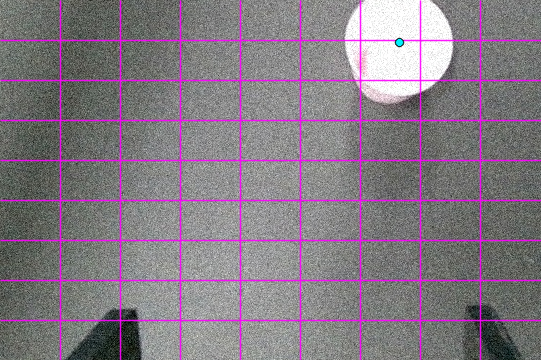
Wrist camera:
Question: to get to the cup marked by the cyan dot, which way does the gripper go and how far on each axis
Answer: Estimate: 0.056 metres right, 0.107 metres up and 0.278 metres forward.

